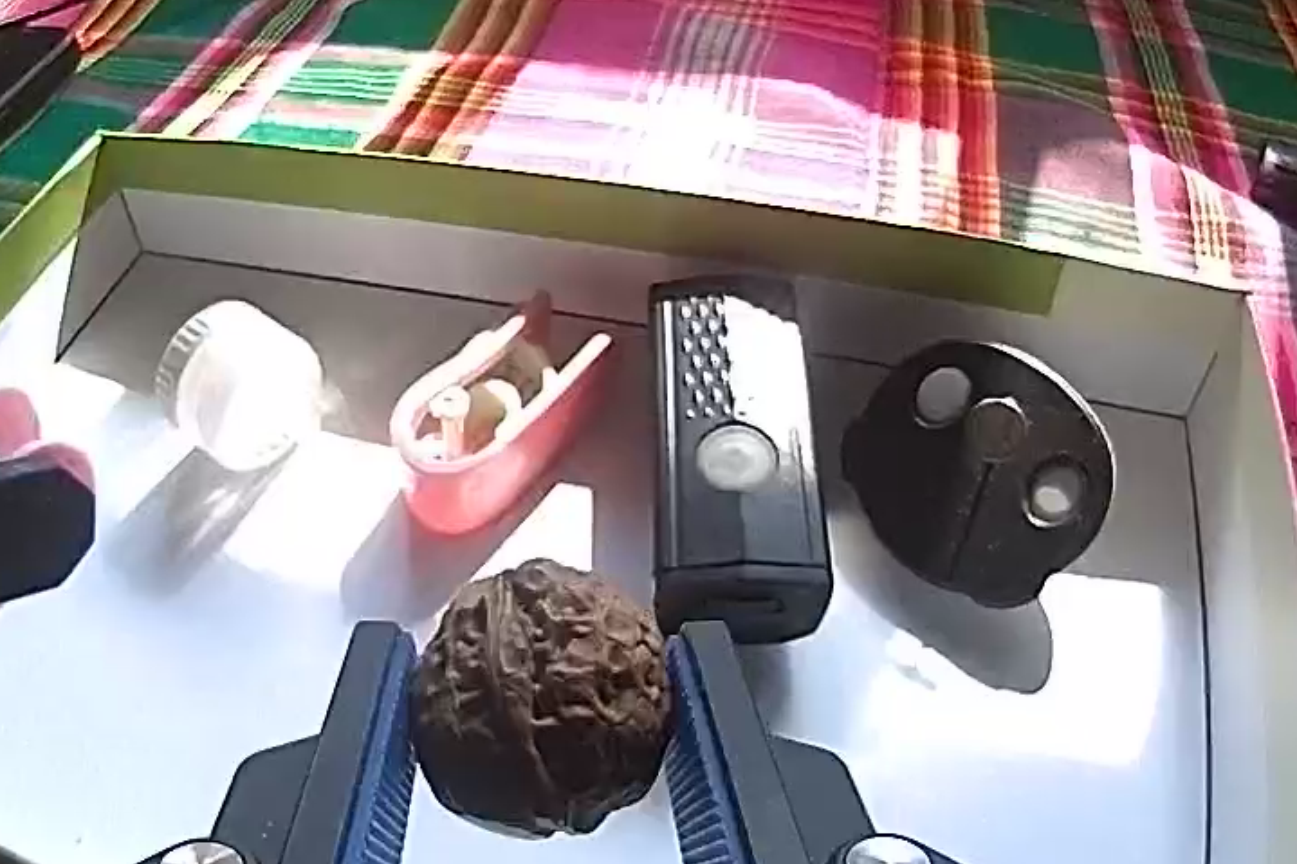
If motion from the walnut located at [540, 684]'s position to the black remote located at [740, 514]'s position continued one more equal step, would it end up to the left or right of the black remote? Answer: right
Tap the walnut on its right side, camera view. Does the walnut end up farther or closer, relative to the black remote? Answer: farther
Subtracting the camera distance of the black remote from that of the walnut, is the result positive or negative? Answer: negative
